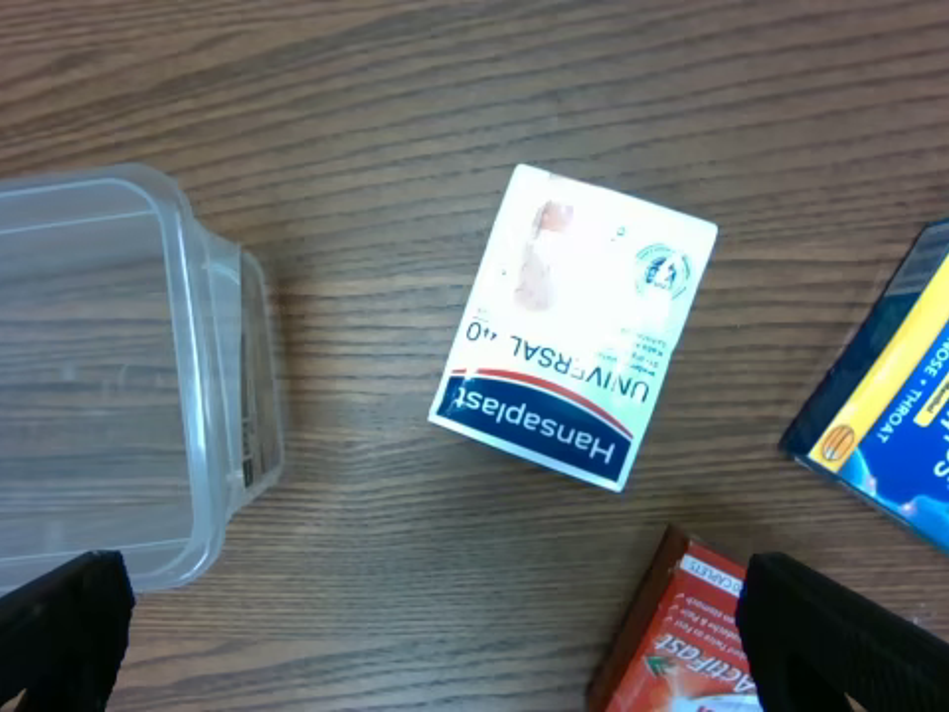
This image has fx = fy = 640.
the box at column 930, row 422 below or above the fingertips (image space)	above
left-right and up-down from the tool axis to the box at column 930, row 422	7 inches to the right, 2 inches down
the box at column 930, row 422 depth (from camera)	9 inches
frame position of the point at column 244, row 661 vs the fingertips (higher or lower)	lower
